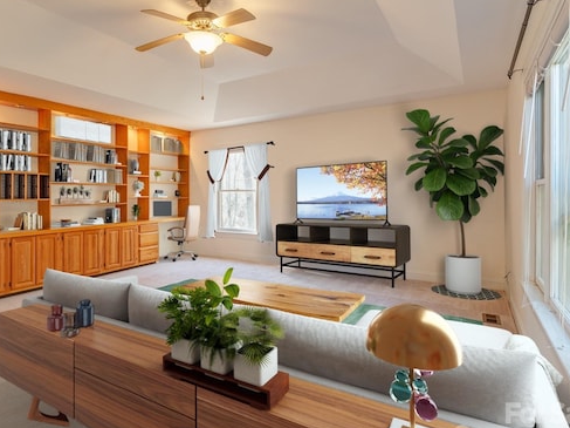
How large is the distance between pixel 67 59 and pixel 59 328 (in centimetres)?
357

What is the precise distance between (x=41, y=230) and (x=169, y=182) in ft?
9.37

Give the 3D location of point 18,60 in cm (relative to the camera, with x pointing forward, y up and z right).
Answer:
(353, 160, -279)

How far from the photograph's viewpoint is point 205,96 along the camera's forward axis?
5.94m

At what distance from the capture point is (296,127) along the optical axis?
6.32 meters

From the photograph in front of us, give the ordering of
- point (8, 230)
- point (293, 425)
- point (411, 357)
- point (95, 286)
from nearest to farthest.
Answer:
point (411, 357), point (293, 425), point (95, 286), point (8, 230)

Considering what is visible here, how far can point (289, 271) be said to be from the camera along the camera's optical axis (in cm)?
591

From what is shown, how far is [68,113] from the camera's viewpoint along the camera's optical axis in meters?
5.03

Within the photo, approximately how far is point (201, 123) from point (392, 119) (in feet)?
11.0

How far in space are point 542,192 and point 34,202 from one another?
593cm

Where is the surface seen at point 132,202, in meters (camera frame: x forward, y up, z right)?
(6.50, 0.22, -2.86)

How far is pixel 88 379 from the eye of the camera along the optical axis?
1.42 m

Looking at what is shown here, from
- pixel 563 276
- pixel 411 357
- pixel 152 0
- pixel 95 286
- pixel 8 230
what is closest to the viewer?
pixel 411 357

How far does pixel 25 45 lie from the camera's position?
3.51m

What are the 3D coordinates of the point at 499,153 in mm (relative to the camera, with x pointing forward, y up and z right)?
(4648, 736, 2573)

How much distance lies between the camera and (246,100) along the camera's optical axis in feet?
19.5

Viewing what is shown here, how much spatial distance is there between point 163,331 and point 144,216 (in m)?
5.30

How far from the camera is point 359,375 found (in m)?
1.21

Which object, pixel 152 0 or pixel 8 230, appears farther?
pixel 8 230

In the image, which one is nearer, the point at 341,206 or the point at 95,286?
the point at 95,286

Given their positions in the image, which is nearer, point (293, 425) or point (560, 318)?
point (293, 425)

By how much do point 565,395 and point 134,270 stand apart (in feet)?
18.7

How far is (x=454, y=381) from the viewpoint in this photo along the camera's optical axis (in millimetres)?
1095
